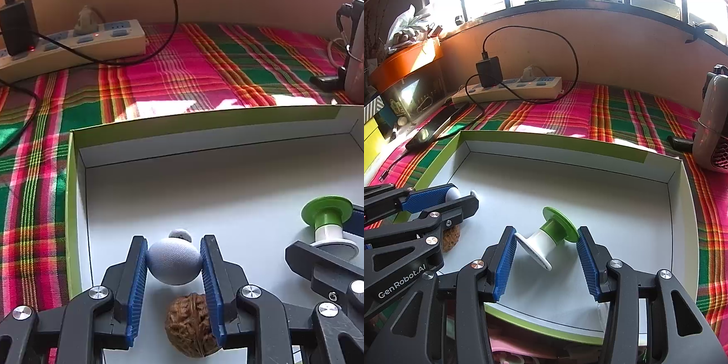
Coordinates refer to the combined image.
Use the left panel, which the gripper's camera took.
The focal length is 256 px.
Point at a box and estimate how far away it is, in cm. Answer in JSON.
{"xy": [256, 146], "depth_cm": 18.2}
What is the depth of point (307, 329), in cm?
6.1
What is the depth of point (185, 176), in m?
0.16
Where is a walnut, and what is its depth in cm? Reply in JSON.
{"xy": [191, 323], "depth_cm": 9.1}
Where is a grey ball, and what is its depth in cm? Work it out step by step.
Location: (174, 261)
Edges: (152, 274), (196, 247)
Span in pixels = sqrt((196 - 152)^2 + (274 - 247)^2) = 52 px
True span: about 2.3 cm
Depth = focal length * true span / span in pixels = 256 * 2.3 / 52 = 11.3 cm
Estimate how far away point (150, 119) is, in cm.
14.5
